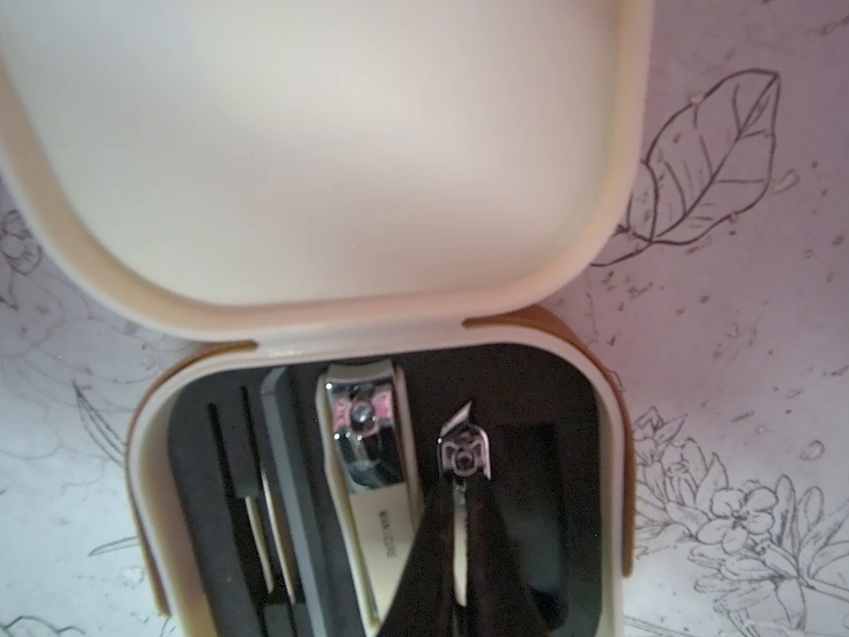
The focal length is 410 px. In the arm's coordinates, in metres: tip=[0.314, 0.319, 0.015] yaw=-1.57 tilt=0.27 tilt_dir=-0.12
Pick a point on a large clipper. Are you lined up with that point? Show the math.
Large clipper: at (383, 534)
Spot straight below the gripper: (460, 460)
Gap right in the picture ≈ -0.018 m
Gap up in the picture ≈ -0.005 m
Picture right, in the arm's axes = (cos(yaw), sin(yaw)) = (cos(-1.57), sin(-1.57)) = (0.001, -1.000)
Picture up, in the arm's axes = (-sin(yaw), cos(yaw)) = (1.000, 0.001)
Move = gap right × picture right + gap up × picture up = -0.018 × (0.001, -1.000) + (-0.005) × (1.000, 0.001) = (-0.005, 0.018) m
New position = tip + move = (0.314, 0.319) + (-0.005, 0.018) = (0.309, 0.337) m
Length of the move = √((-0.005)² + 0.018²) = 0.019 m
Lined up (within 0.02 m)? 0.019 < 0.02, so yes
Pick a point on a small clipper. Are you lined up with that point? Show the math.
Small clipper: at (463, 448)
Spot straight below the gripper: (460, 460)
Gap right in the picture ≈ 0.000 m
Gap up in the picture ≈ 0.013 m
Picture right, in the arm's axes = (cos(yaw), sin(yaw)) = (cos(-1.57), sin(-1.57)) = (0.001, -1.000)
Picture up, in the arm's axes = (-sin(yaw), cos(yaw)) = (1.000, 0.001)
Move = gap right × picture right + gap up × picture up = 0.000 × (0.001, -1.000) + 0.013 × (1.000, 0.001) = (0.013, 0.000) m
New position = tip + move = (0.314, 0.319) + (0.013, 0.000) = (0.327, 0.319) m
Length of the move = √(0.013² + 0.000²) = 0.013 m
Lined up (within 0.02 m)? 0.013 < 0.02, so yes
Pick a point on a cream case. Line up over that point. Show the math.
Cream case: at (146, 454)
Spot straight below the gripper: (460, 460)
Gap right in the picture ≈ -0.068 m
Gap up in the picture ≈ 0.015 m
Picture right, in the arm's axes = (cos(yaw), sin(yaw)) = (cos(-1.57), sin(-1.57)) = (0.001, -1.000)
Picture up, in the arm's axes = (-sin(yaw), cos(yaw)) = (1.000, 0.001)
Move = gap right × picture right + gap up × picture up = -0.068 × (0.001, -1.000) + 0.015 × (1.000, 0.001) = (0.015, 0.068) m
New position = tip + move = (0.314, 0.319) + (0.015, 0.068) = (0.329, 0.387) m
Length of the move = √(0.015² + 0.068²) = 0.070 m
Lined up to begin with (within 0.02 m)? 0.070 ≥ 0.02, so no
